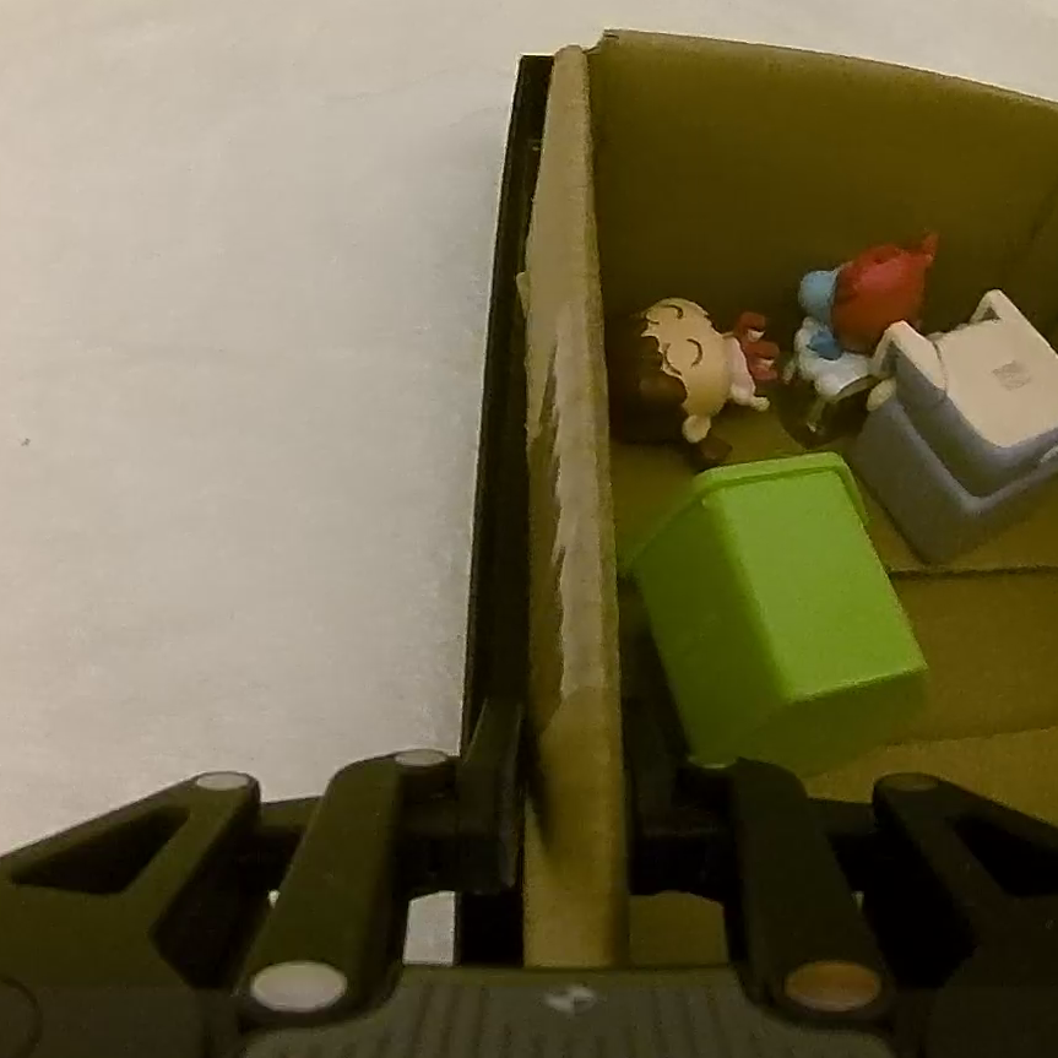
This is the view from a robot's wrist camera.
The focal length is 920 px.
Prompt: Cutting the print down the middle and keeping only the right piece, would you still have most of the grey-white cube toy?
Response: yes

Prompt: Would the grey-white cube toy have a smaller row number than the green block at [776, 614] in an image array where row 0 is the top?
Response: yes

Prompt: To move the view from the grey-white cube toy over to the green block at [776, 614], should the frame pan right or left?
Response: left

